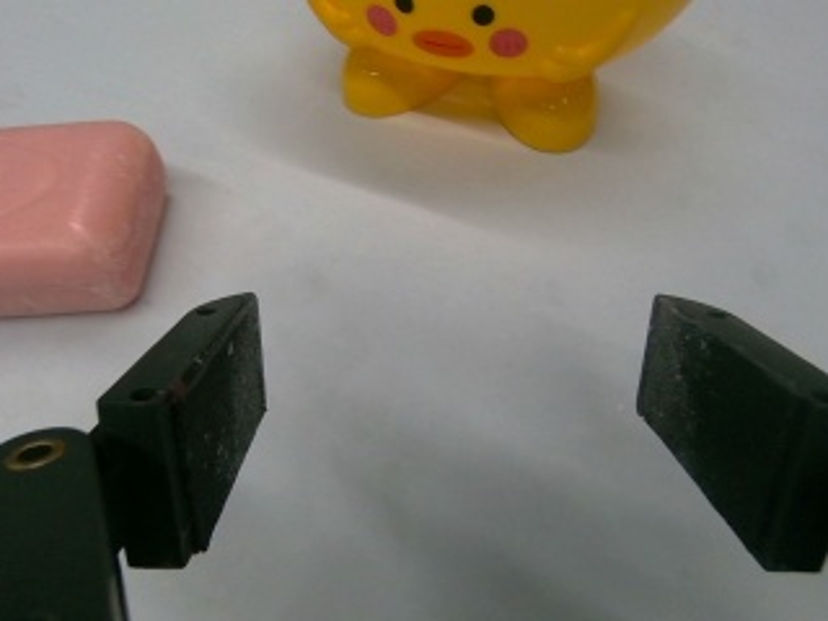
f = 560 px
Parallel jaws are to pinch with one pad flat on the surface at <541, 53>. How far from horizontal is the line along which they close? 9°
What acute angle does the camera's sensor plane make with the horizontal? 33°
